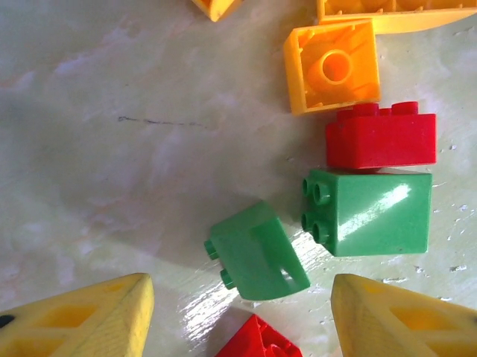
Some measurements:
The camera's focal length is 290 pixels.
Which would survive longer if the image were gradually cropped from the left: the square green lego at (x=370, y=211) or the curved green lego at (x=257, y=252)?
the square green lego
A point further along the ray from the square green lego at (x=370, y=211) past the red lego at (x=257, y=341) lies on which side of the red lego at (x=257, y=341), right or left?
left
